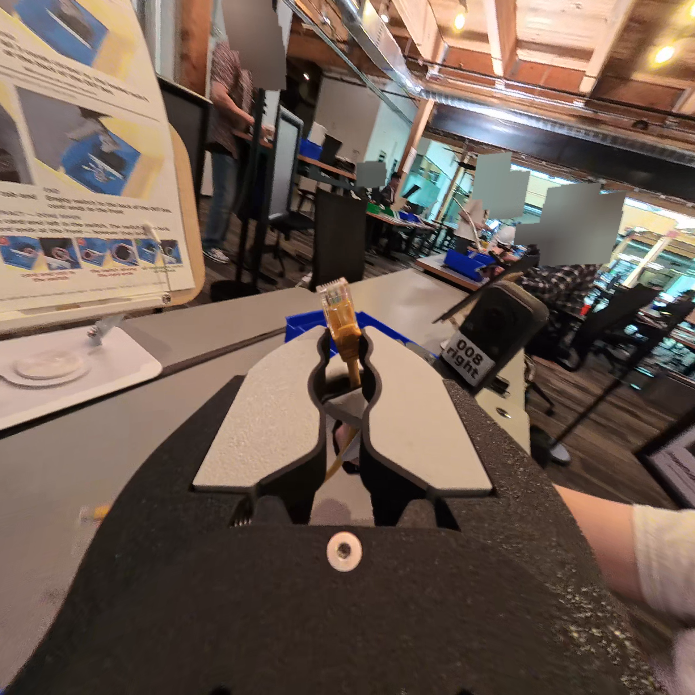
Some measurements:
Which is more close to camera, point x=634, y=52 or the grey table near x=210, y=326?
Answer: grey table near x=210, y=326
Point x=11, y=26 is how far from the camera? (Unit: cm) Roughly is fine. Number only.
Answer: 25
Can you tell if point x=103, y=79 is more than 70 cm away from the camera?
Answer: no
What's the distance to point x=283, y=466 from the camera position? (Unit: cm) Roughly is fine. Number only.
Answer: 7
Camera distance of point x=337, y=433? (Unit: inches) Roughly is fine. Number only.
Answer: 9
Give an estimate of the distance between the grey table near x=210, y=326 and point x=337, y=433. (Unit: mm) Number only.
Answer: 477
